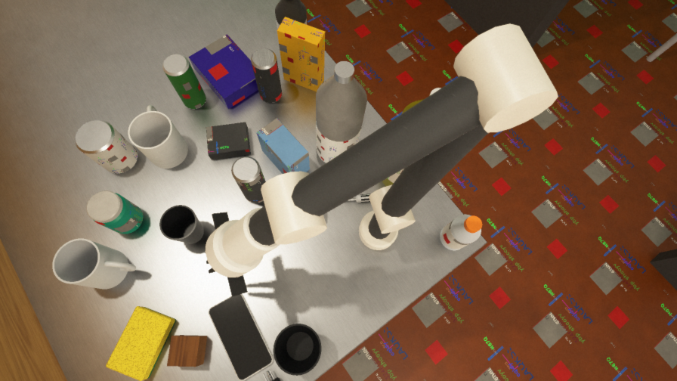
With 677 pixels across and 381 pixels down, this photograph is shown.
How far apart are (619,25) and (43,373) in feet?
8.229

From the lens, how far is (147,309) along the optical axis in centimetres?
72.4

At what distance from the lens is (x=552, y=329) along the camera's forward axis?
1393mm

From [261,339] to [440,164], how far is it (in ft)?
1.657

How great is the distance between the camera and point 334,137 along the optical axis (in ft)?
2.293

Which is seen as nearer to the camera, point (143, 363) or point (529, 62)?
point (529, 62)

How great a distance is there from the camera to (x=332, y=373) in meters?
1.310

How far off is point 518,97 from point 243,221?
0.336 meters

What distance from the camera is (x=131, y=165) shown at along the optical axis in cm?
83.0

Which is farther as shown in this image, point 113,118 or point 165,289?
point 113,118

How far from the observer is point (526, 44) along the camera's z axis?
0.309 m

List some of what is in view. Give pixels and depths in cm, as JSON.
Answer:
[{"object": "box", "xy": [283, 148], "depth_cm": 77.3}, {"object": "can", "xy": [106, 146], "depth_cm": 73.8}, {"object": "sponge", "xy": [141, 343], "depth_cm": 69.7}, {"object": "cup", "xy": [181, 224], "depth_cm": 79.0}]

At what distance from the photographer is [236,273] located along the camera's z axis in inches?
20.97

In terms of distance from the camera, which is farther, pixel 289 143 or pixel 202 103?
pixel 202 103

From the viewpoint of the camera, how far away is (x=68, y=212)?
0.802 meters

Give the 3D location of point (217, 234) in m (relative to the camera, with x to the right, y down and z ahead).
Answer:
(-0.167, 0.061, 0.530)

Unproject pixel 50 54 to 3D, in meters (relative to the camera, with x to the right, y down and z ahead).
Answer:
(-0.694, -0.328, 0.925)

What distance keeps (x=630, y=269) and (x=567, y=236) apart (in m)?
0.256
